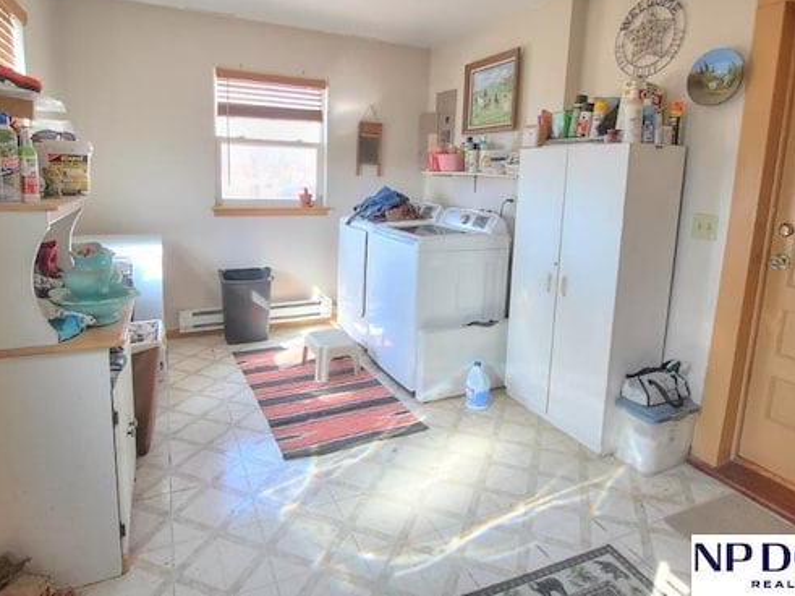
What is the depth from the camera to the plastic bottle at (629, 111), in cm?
224.2
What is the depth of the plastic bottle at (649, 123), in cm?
226.5
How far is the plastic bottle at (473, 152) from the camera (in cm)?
354.5
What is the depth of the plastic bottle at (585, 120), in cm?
254.0
